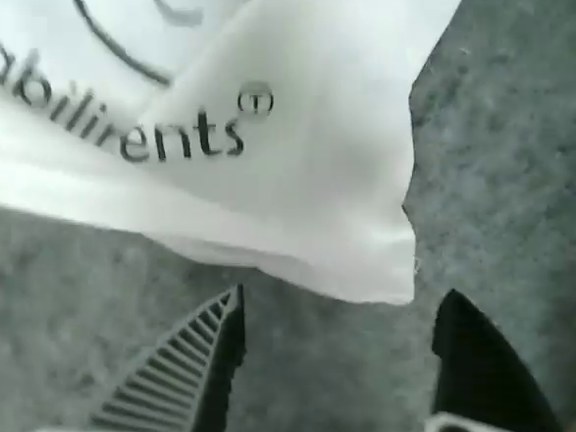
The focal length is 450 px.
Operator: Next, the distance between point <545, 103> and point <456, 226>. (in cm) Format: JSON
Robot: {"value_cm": 4.6}
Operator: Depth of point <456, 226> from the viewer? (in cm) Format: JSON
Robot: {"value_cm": 15.5}
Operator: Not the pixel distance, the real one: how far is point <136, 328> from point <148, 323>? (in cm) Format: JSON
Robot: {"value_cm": 0.5}
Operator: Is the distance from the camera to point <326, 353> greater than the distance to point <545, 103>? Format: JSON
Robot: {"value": true}
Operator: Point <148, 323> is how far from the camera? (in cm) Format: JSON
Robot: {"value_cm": 16.4}
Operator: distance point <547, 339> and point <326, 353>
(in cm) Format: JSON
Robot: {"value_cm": 8.2}
